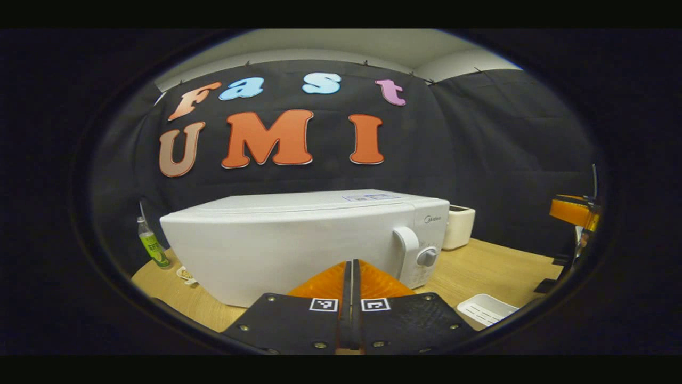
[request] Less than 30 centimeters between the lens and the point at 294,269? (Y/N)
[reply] Y.
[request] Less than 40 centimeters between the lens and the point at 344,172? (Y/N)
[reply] N.
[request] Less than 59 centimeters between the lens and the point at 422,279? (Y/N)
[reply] Y.
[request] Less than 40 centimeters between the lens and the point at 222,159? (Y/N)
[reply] N.
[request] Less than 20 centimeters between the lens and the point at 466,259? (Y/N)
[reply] N.
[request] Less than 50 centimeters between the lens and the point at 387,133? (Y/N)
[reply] N.
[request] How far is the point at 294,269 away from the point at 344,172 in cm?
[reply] They're about 58.1 centimeters apart.
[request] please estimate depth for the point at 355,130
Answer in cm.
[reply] Close to 71.0 centimeters.
